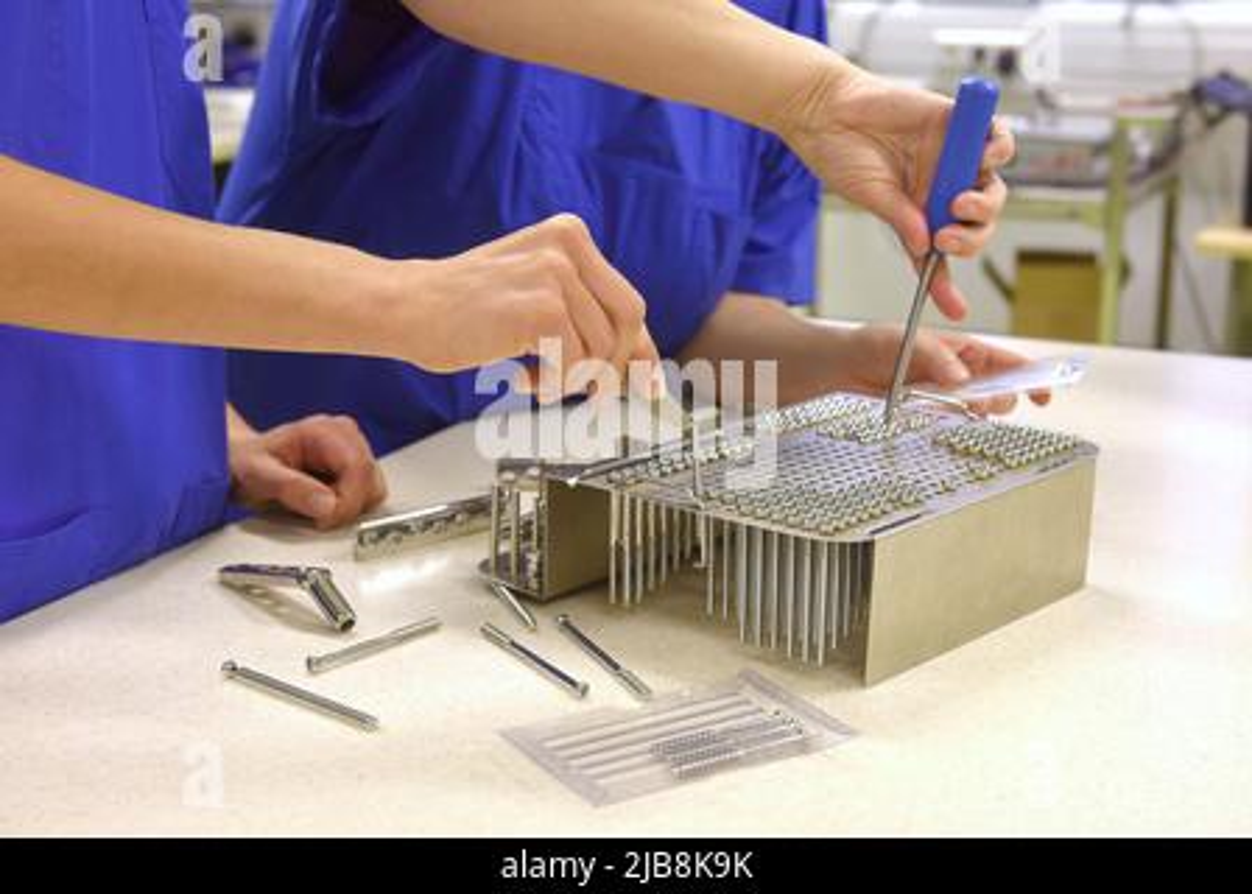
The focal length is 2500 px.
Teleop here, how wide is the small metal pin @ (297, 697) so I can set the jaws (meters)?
0.008 m.
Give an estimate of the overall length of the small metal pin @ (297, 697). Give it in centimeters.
8.7 cm.
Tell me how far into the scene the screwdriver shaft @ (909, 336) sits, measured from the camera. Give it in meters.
1.574 m.
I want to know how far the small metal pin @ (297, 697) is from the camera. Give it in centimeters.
128.9 cm.
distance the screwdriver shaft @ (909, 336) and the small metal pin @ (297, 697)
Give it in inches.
19.3 in.
